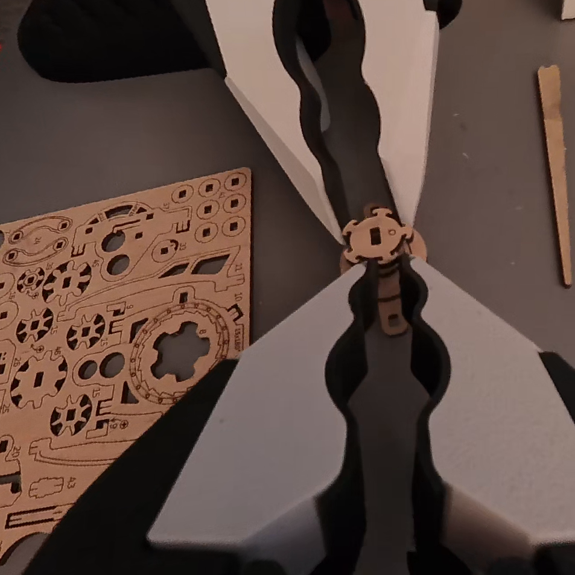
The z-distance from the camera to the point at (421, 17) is 138 mm.
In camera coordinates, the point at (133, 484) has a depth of 77 mm.
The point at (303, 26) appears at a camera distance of 224 mm.
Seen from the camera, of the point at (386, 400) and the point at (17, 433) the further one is the point at (17, 433).
